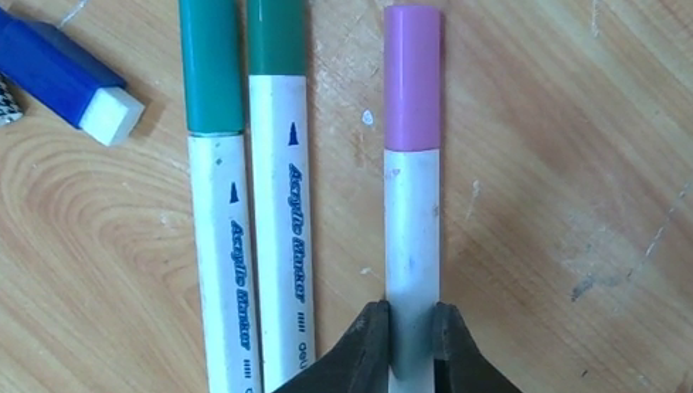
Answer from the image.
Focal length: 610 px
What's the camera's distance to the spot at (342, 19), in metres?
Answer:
0.141 metres
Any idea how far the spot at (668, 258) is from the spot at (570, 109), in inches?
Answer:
1.7 inches
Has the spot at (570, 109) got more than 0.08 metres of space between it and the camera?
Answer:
yes
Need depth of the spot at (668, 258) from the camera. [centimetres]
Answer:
13.3 centimetres
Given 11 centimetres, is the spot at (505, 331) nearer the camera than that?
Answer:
no
